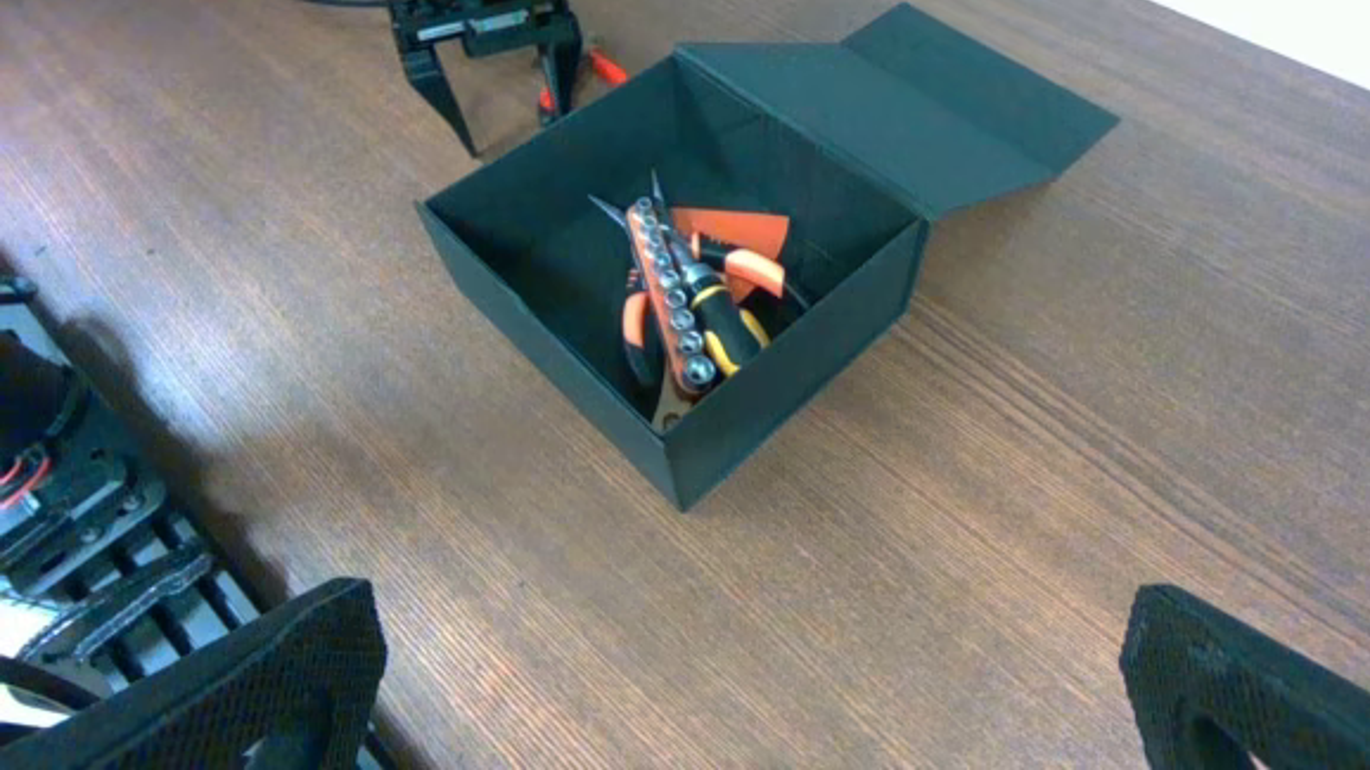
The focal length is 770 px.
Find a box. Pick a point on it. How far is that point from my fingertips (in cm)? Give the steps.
Where the fingertips would meet: at (750, 623), depth ≈ 9.5 cm
Box: at (871, 131), depth ≈ 46.3 cm
Forward = object depth - fingertip depth = 46.3 - 9.5 = 36.8 cm
Right of the fingertips ≈ 7.2 cm
Down from the fingertips ≈ -16.1 cm
Distance = √(forward² + right² + down²) = √(36.8² + 7.2² + (-16.1)²) = 40.8 cm
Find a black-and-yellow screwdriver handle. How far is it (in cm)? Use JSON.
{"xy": [728, 328], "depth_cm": 40.4}
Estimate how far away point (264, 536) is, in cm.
38.8
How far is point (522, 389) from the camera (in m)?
0.434
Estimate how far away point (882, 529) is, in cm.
38.8
